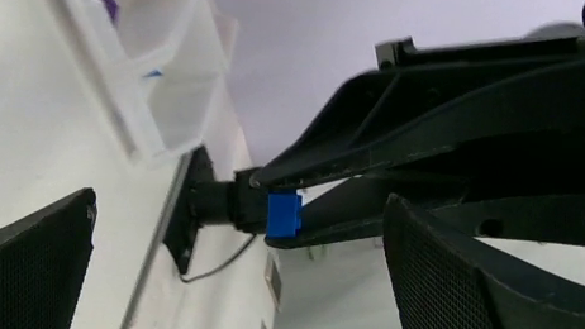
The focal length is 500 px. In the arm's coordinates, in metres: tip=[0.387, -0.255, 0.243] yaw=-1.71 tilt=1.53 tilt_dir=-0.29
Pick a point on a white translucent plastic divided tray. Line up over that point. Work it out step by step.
White translucent plastic divided tray: pixel (161, 61)
Spot straight below the gripper: left of the image
Offset right in the image ~ 0.209 m
Offset up in the image ~ 0.257 m
Image right, in the arm's axes = (cos(yaw), sin(yaw)) = (cos(-1.71), sin(-1.71)) = (-0.139, -0.990)
Image up, in the arm's axes = (-sin(yaw), cos(yaw)) = (0.990, -0.139)
Move = offset right * image right + offset up * image up = 0.209 * (-0.139, -0.990) + 0.257 * (0.990, -0.139) = (0.225, -0.243) m
New position = tip + move = (0.387, -0.255) + (0.225, -0.243) = (0.612, -0.498) m
Length of the move = sqrt(0.225**2 + (-0.243)**2) = 0.331 m
Lined up before moving (within 0.02 m)? 0.331 >= 0.02, so no
